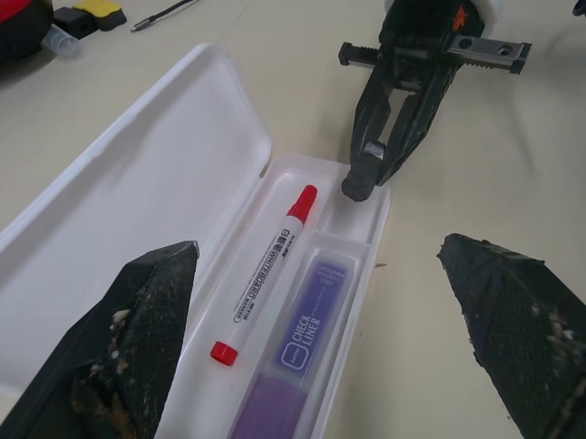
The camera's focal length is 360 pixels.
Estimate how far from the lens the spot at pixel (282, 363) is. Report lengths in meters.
Roughly 0.177 m from the viewpoint.
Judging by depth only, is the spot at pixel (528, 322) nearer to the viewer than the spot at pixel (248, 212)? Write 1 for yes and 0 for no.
1
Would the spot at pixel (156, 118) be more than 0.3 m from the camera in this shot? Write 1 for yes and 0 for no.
0
